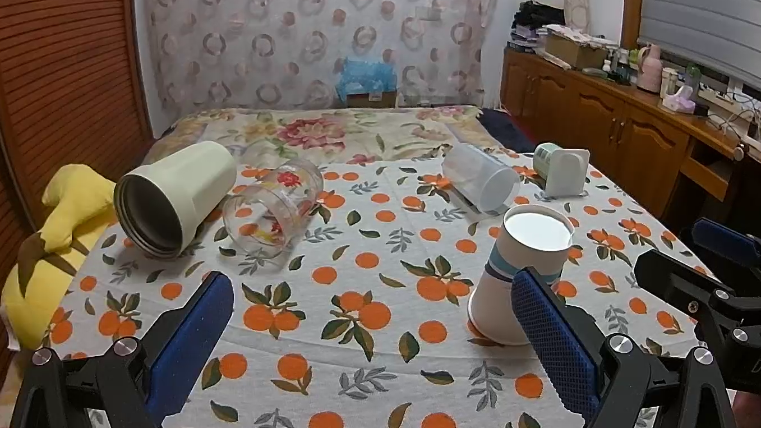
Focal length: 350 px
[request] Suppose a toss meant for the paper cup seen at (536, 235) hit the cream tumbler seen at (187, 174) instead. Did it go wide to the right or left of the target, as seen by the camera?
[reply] Left.
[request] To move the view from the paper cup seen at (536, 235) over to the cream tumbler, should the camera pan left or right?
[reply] Left.
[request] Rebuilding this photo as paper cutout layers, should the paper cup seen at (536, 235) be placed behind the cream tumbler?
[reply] No.
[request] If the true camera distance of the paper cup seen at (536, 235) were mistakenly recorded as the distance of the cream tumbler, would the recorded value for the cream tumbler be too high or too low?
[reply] Too low.
